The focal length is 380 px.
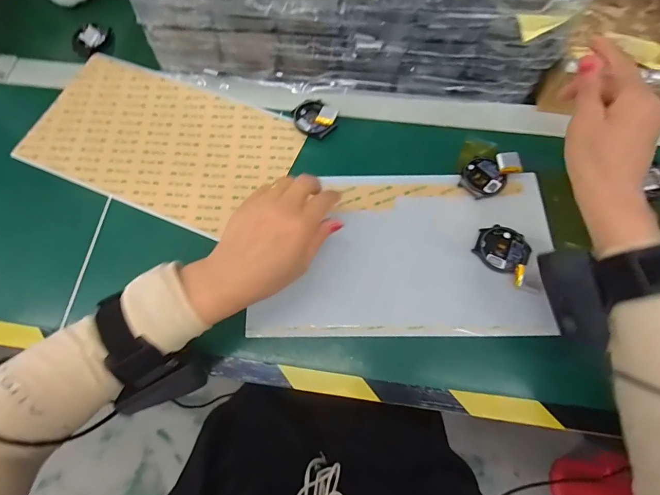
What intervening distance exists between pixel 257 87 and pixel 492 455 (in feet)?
3.274

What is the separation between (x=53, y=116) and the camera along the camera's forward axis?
1.426ft

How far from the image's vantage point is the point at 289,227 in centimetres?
30.2

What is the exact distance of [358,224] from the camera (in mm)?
401

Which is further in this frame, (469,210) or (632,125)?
(469,210)

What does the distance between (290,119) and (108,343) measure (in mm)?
304

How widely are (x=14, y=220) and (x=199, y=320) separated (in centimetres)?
42.8

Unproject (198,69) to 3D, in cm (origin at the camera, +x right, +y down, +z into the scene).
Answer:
(-16.1, -21.7, 45.2)

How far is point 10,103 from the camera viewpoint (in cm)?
45.9

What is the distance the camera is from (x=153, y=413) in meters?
0.991

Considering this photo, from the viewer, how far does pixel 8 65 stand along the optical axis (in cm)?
46.4

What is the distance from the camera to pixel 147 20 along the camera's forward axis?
39.0cm

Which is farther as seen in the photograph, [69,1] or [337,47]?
[69,1]

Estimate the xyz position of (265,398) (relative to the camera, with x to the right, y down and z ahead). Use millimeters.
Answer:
(-77, 177, 448)

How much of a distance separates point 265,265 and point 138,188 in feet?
0.670

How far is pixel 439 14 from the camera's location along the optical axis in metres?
0.383

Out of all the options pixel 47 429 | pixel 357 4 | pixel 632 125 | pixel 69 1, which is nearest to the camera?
pixel 47 429

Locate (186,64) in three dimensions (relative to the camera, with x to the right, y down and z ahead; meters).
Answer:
(-0.174, -0.220, 0.446)

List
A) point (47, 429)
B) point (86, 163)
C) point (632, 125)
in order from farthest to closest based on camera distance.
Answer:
point (86, 163) > point (632, 125) > point (47, 429)

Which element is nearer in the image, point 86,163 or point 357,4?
point 357,4

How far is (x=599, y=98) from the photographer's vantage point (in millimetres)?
302

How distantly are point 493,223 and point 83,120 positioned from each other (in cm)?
47.2

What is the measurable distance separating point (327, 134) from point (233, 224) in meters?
0.182
